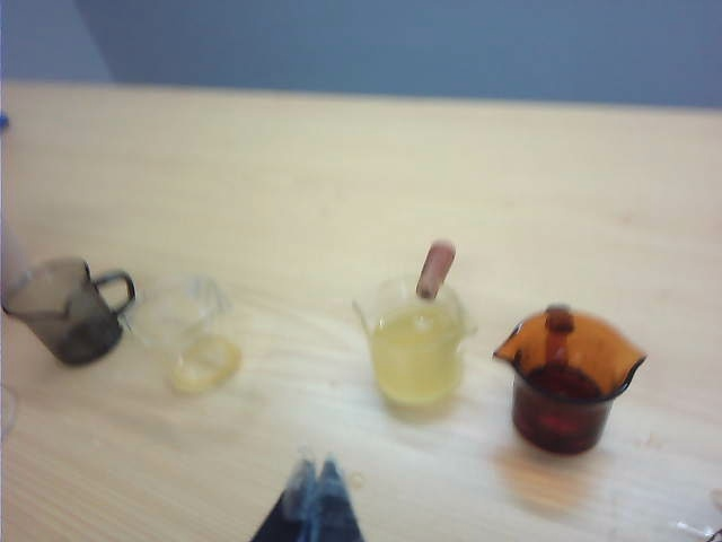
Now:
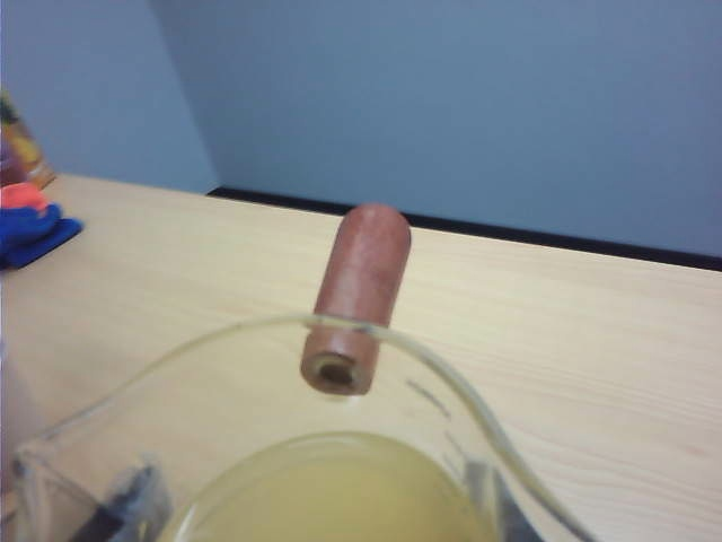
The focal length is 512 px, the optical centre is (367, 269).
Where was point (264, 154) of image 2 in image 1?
[170, 65]
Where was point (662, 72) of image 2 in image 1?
out of view
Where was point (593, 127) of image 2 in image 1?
[488, 22]
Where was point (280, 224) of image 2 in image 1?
[200, 100]
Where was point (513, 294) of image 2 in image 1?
[398, 132]
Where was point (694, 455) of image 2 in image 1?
[509, 209]
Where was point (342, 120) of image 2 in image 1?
[249, 24]
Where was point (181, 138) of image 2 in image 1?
[77, 52]
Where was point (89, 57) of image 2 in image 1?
out of view
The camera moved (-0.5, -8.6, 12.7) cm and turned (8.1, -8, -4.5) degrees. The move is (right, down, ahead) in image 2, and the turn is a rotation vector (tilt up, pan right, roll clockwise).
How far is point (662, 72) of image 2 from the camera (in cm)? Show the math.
Match in image 1: out of view, so can't triangulate
Depth by eye ≈ 133.8 cm
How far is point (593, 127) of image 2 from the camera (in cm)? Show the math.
Match in image 1: (488, 22)
Lens distortion: small
Corrected for the turn = (488, 22) rotated by (-8.1, 8, 4.5) degrees = (574, 110)
Parallax in x = 574 - 593 = -19 px
Pixels from centre = 574 - 367 = 207 px
Depth = (focal length * move right - pixels from centre * move ahead) / parallax = (512 * (-0.5) - 207 * 12.7) / (-19) = (-256 - 2628.9) / (-19) = -2884.9 / (-19) = 151.8 cm
